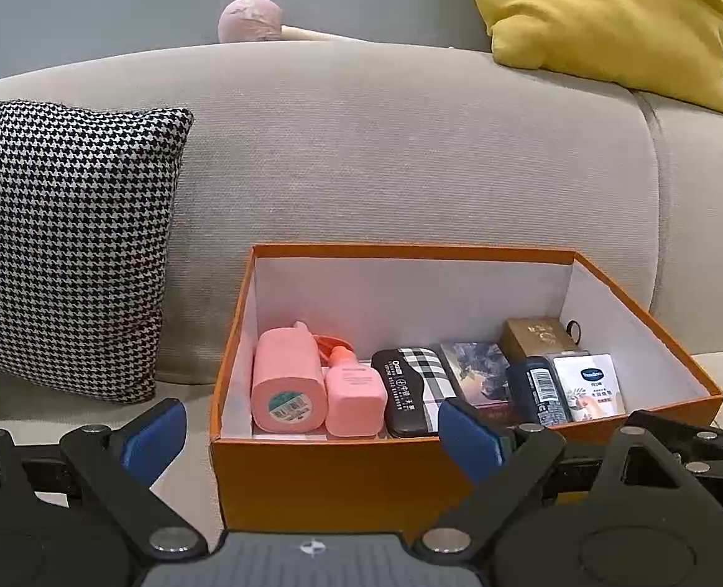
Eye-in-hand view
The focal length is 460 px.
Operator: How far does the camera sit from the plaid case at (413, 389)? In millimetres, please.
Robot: About 360 mm
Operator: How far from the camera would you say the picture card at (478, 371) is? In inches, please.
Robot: About 14.9 in
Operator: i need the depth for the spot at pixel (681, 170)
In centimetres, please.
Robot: About 43.2 cm
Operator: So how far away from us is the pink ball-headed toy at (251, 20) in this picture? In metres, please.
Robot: About 0.438 m
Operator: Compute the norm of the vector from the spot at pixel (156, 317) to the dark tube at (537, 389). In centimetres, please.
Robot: About 29.5 cm
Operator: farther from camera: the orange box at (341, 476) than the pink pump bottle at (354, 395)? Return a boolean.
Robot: False
